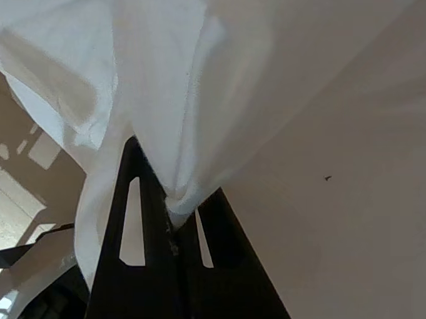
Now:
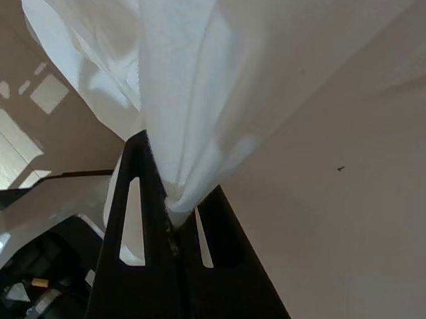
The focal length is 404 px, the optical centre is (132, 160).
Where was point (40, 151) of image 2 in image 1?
[42, 205]
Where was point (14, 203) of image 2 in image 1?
[19, 260]
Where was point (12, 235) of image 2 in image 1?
[20, 292]
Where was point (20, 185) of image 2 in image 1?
[27, 240]
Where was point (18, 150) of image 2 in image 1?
[22, 207]
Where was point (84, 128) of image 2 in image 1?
[81, 178]
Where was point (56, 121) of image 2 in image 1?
[54, 175]
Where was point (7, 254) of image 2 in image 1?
[17, 311]
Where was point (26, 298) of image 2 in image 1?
out of view
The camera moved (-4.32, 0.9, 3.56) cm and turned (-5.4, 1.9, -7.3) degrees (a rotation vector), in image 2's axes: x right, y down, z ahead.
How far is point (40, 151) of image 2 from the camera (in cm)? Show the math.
Same point in image 1: (42, 205)
Lens distortion: small
Corrected for the turn = (42, 205) rotated by (5.4, -1.9, 7.3) degrees = (26, 154)
Shift in x = 26 - 40 = -14 px
Pixels from centre = 26 - 132 = -106 px
Depth = (focal length * move right - pixels from centre * move ahead) / shift = (404 * (-4.32) - (-106) * 3.56) / (-14) = (-1745.28 - (-377.36)) / (-14) = -1367.92 / (-14) = 97.7 cm
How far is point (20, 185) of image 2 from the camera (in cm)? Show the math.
Same point in image 1: (27, 240)
Lens distortion: small
Corrected for the turn = (27, 240) rotated by (5.4, -1.9, 7.3) degrees = (7, 187)
Shift in x = 7 - 20 = -13 px
Pixels from centre = 7 - 132 = -125 px
Depth = (focal length * move right - pixels from centre * move ahead) / shift = (404 * (-4.32) - (-125) * 3.56) / (-13) = (-1745.28 - (-445)) / (-13) = -1300.28 / (-13) = 100.0 cm
